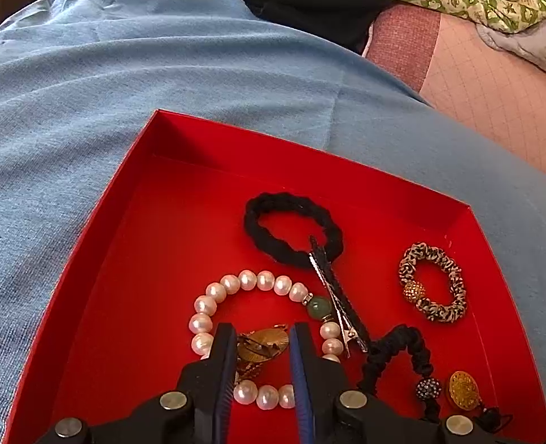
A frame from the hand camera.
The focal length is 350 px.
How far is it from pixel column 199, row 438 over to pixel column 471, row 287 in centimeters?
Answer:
That's roughly 21.7 centimetres.
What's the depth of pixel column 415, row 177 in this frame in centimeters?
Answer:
The depth is 31.8 centimetres.
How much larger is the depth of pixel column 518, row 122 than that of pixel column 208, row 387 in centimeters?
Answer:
About 46.0 centimetres.
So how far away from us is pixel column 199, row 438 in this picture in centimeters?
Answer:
Pixel column 199, row 438 sits about 6.7 centimetres away.
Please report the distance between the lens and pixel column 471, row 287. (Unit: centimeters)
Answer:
About 21.4 centimetres from the camera.
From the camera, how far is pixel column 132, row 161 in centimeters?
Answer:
Around 16.8 centimetres.
